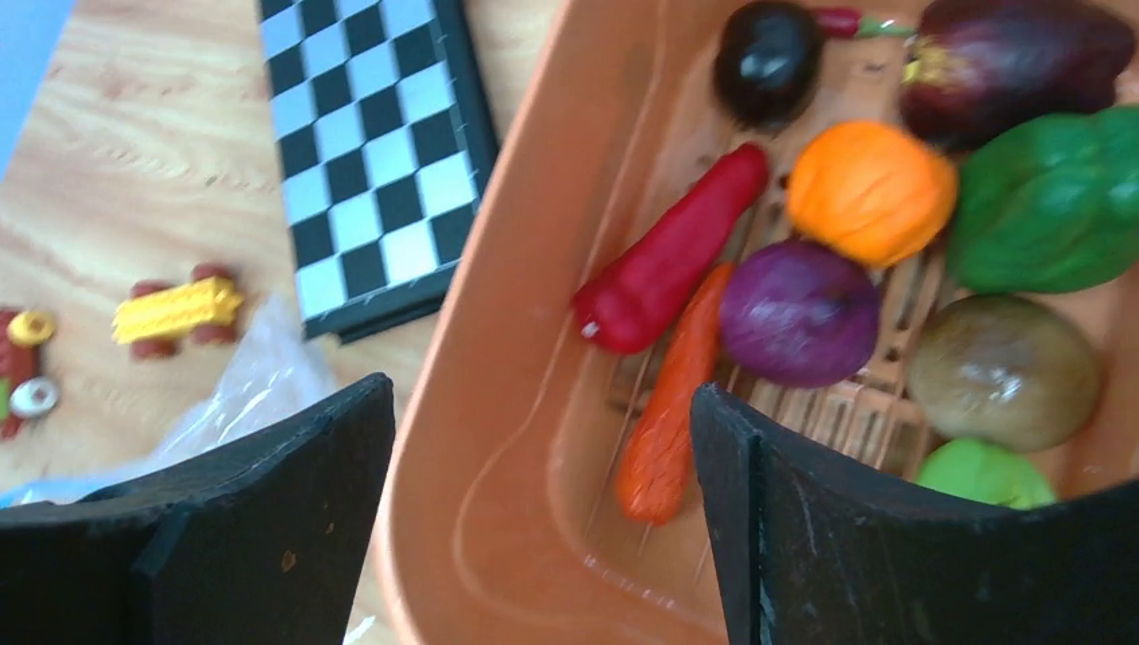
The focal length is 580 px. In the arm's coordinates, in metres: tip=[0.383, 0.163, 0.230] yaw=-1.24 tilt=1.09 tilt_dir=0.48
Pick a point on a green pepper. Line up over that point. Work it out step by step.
Green pepper: at (1045, 218)
Where the gripper would land: (640, 412)
Gap right in the image ≈ 0.169 m
Gap up in the image ≈ 0.071 m
Image right, in the arm's axes = (cos(yaw), sin(yaw)) = (cos(-1.24), sin(-1.24)) = (0.325, -0.946)
Image up, in the arm's axes = (-sin(yaw), cos(yaw)) = (0.946, 0.325)
Move = gap right · image right + gap up · image up = 0.169 · (0.325, -0.946) + 0.071 · (0.946, 0.325) = (0.122, -0.137) m
Goal = tip + move = (0.383, 0.163) + (0.122, -0.137) = (0.505, 0.026) m
Distance to move = √(0.122² + (-0.137)²) = 0.183 m
Lined up already (within 0.02 m)? 0.183 ≥ 0.02, so no
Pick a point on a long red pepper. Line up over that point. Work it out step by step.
Long red pepper: at (630, 301)
Where the gripper would land: (640, 412)
Gap right in the image ≈ 0.000 m
Gap up in the image ≈ 0.054 m
Image right, in the arm's axes = (cos(yaw), sin(yaw)) = (cos(-1.24), sin(-1.24)) = (0.325, -0.946)
Image up, in the arm's axes = (-sin(yaw), cos(yaw)) = (0.946, 0.325)
Move = gap right · image right + gap up · image up = 0.000 · (0.325, -0.946) + 0.054 · (0.946, 0.325) = (0.051, 0.018) m
Goal = tip + move = (0.383, 0.163) + (0.051, 0.018) = (0.434, 0.181) m
Distance to move = √(0.051² + 0.018²) = 0.054 m
Lined up already (within 0.02 m)? 0.054 ≥ 0.02, so no
